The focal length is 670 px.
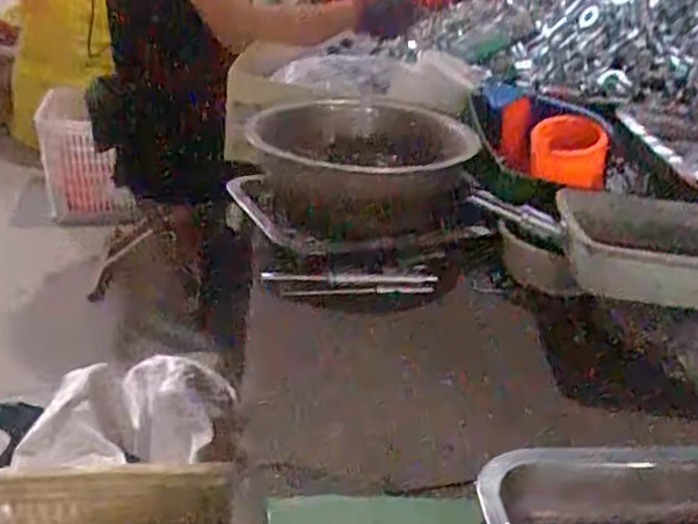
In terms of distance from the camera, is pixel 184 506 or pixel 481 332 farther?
pixel 184 506

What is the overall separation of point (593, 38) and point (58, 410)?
34.82 inches

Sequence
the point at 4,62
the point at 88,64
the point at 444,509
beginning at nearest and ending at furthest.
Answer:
the point at 444,509 → the point at 88,64 → the point at 4,62

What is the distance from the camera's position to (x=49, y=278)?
65.29 inches

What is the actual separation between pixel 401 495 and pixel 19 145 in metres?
2.144

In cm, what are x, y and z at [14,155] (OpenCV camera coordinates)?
(-109.1, -34.6, 217.3)

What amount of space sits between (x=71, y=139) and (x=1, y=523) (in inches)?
48.60

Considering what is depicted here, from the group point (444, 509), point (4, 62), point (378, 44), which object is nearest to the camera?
point (444, 509)

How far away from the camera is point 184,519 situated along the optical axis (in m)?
0.818

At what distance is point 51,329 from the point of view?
1.699 meters

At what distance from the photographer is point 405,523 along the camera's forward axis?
1.235 feet

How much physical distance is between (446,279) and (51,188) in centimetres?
175.5

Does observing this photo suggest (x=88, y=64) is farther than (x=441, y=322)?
Yes

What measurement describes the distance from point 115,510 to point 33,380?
1068 mm

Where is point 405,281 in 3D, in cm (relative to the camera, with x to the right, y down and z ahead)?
(5.0, 1.7, 59.0)

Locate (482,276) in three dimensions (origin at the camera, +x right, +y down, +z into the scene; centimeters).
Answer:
(12.3, 1.3, 61.3)

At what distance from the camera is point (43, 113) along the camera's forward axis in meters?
1.914

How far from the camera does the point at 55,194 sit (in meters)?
2.015

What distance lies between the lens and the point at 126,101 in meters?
1.530

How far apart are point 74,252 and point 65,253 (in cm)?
3.6

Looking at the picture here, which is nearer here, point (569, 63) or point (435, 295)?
point (435, 295)

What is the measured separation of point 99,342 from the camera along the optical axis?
5.534 ft

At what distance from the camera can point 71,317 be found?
1.668m
